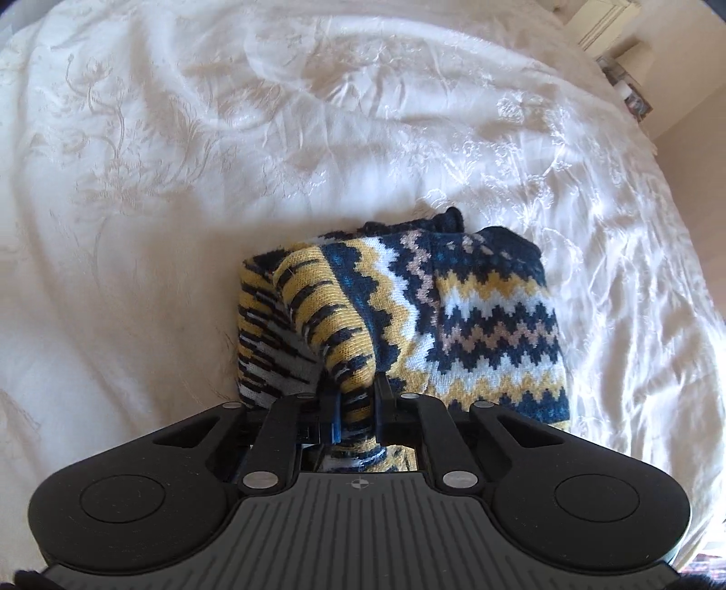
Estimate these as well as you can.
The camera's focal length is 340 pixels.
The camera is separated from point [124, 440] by 5.3 inches.
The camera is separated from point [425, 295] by 7.4 inches.
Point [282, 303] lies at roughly 6.6 inches from the camera.
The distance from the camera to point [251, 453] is 2.7 inches.
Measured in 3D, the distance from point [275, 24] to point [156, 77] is 6.9 inches.
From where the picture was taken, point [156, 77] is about 8.0 inches away.
